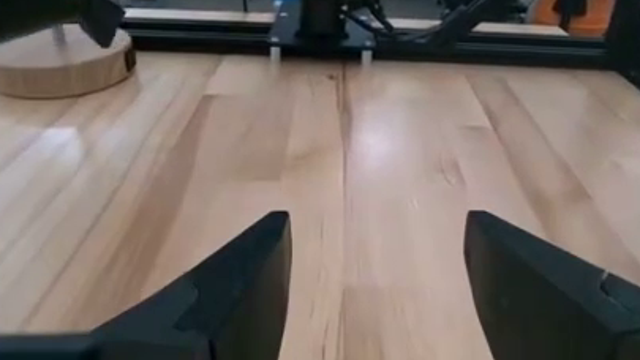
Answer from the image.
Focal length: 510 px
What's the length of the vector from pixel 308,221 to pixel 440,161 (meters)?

Best guess: 0.131 meters.

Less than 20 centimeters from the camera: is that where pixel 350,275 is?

no

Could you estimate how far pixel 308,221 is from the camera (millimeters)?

Around 341 millimeters.

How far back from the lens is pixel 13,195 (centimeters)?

It's 35.7 centimeters away.

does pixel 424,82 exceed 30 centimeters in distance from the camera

yes

